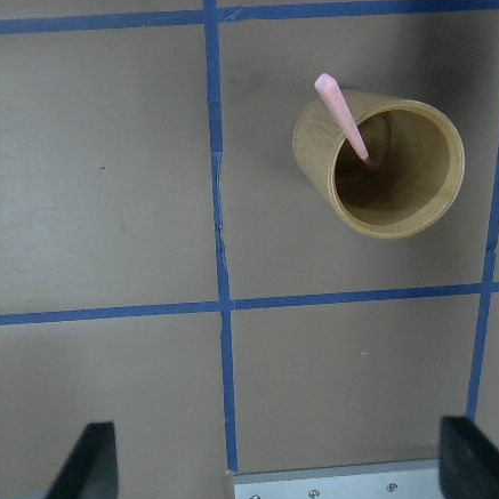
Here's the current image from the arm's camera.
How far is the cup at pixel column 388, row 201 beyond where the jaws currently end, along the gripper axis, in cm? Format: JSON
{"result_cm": 21.4}
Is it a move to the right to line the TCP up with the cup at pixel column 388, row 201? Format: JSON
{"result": true}
